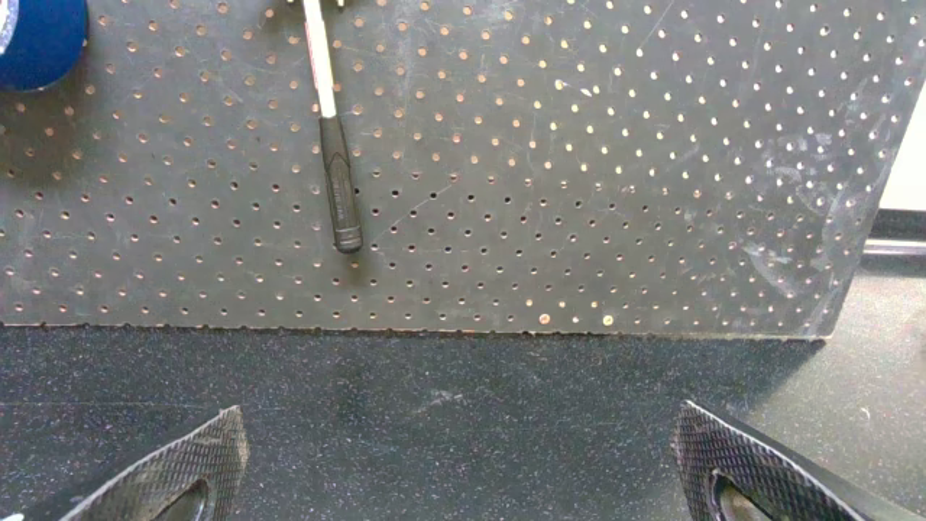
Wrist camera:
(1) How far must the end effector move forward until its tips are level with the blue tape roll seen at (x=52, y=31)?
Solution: 19.3 centimeters.
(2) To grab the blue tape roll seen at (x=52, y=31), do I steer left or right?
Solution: Left.
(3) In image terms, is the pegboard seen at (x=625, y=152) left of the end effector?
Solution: No.
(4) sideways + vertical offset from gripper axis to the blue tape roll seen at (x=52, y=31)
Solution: Left 21.3 centimeters, up 6.5 centimeters.
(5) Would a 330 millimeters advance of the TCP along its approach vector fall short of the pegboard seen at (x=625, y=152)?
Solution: No.
